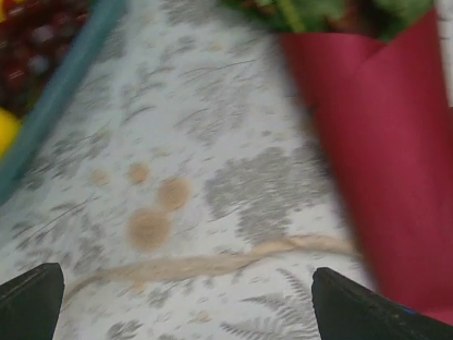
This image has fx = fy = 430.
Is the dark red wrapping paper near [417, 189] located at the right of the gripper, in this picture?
Yes.
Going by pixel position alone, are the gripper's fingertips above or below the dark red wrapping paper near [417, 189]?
Below.
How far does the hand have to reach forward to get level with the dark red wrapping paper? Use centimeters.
15.9
